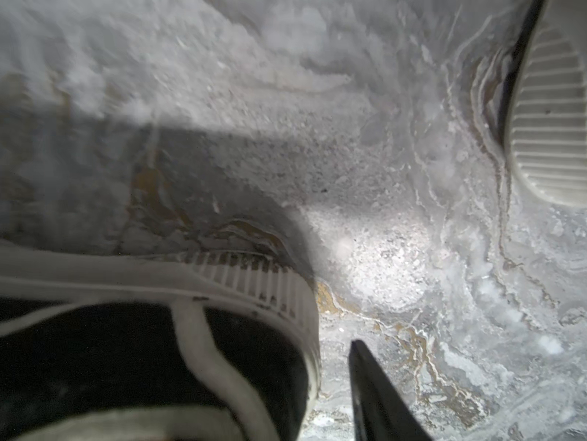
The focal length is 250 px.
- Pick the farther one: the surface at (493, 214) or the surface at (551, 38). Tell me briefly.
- It would be the surface at (493, 214).
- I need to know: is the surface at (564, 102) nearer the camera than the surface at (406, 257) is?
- yes
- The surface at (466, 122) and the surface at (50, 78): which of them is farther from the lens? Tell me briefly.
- The more distant is the surface at (466, 122).
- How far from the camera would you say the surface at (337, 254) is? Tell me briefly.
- That's 0.132 m.
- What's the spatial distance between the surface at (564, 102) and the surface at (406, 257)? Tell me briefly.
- Just about 0.088 m.
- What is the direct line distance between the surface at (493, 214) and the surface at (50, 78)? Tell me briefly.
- Looks like 0.212 m.
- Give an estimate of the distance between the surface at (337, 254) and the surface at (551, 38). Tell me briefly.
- Around 0.120 m.
